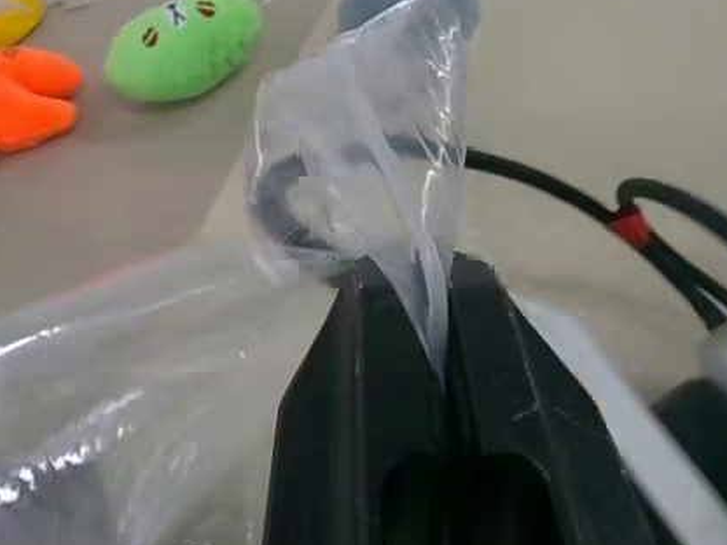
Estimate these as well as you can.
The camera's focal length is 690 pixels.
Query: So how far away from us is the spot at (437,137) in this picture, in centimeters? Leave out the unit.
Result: 10.5
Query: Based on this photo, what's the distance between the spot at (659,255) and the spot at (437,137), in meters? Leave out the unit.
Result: 0.127
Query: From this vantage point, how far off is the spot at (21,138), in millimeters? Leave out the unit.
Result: 404
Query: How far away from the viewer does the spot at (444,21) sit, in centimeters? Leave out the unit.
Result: 11.8
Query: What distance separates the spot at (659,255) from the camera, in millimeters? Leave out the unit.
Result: 204
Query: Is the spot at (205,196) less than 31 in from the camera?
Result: Yep
